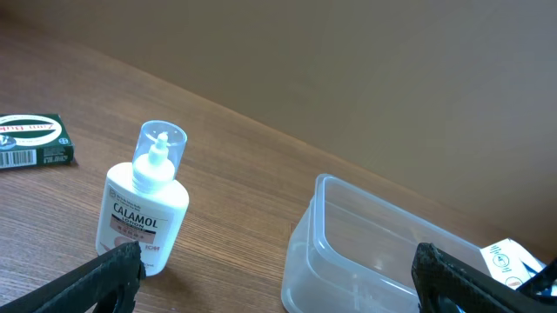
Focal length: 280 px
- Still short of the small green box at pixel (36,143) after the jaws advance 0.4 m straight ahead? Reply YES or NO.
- NO
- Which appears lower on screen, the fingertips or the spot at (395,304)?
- The spot at (395,304) is lower in the picture.
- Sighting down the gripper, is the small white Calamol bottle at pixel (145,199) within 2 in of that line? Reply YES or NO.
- NO
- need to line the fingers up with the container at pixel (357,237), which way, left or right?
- Pretty sure it's right.
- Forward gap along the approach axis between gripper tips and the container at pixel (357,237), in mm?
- Something like 213 mm.
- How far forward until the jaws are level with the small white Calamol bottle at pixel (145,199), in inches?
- 3.5 in ahead.
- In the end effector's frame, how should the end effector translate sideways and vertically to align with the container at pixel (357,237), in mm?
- The in-plane displacement from the gripper axis to the container at pixel (357,237) amounts to 101 mm right and 184 mm down.
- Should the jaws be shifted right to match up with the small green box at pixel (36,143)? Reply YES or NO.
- NO
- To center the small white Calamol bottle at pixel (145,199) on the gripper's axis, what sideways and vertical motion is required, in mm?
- Move the gripper 91 mm left and 39 mm down.
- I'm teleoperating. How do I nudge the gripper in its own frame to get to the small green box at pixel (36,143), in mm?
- The TCP reaches the small green box at pixel (36,143) after a tool-frame translation of 240 mm left, 37 mm down and 183 mm forward.
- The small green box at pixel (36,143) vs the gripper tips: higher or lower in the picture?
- The small green box at pixel (36,143) is higher in the picture.
